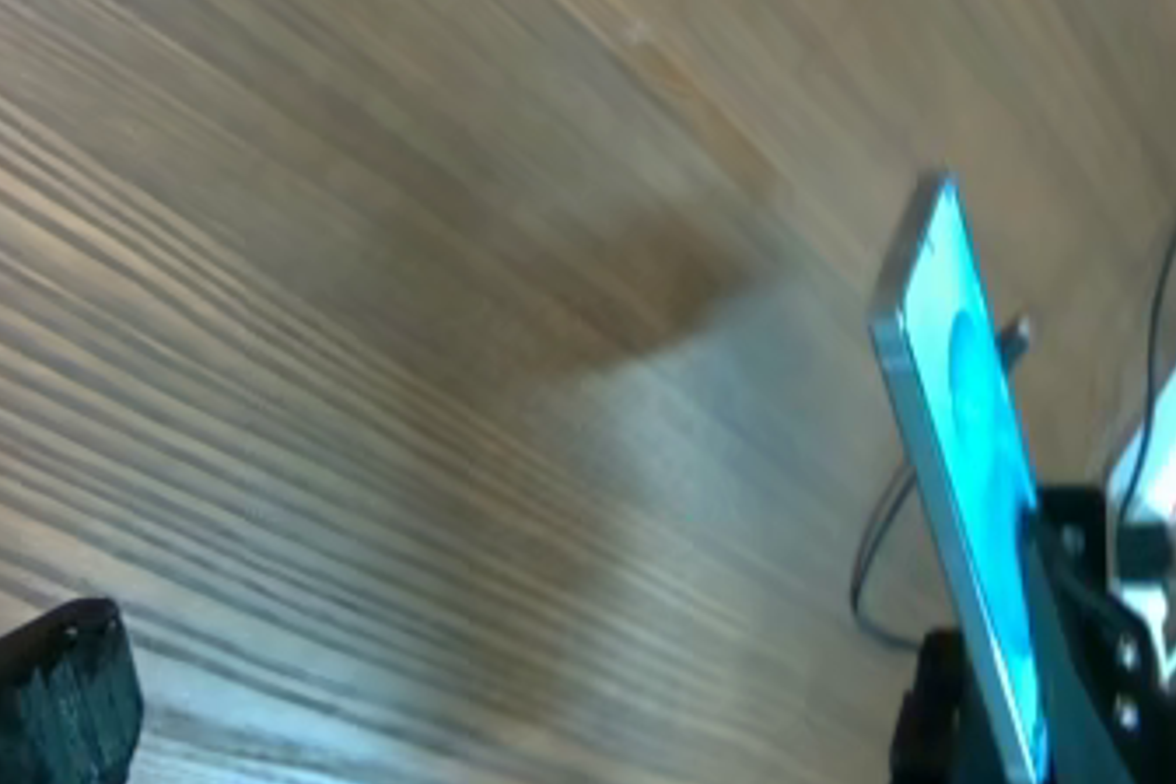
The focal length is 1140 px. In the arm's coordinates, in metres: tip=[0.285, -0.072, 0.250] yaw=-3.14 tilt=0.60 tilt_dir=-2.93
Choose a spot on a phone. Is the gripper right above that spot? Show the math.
Phone: pixel (953, 411)
Spot straight below the gripper: (144, 103)
Gap right in the picture ~ 0.137 m
Gap up in the picture ~ -0.056 m
Picture right, in the arm's axes = (cos(yaw), sin(yaw)) = (cos(-3.14), sin(-3.14)) = (-1.000, -0.002)
Picture up, in the arm's axes = (-sin(yaw), cos(yaw)) = (0.002, -1.000)
Move = gap right * picture right + gap up * picture up = 0.137 * (-1.000, -0.002) + (-0.056) * (0.002, -1.000) = (-0.137, 0.056) m
Goal = tip + move = (0.285, -0.072) + (-0.137, 0.056) = (0.148, -0.016) m
Length of the move = sqrt((-0.137)**2 + 0.056**2) = 0.148 m
Lined up (within 0.02 m)? 0.148 >= 0.02, so no
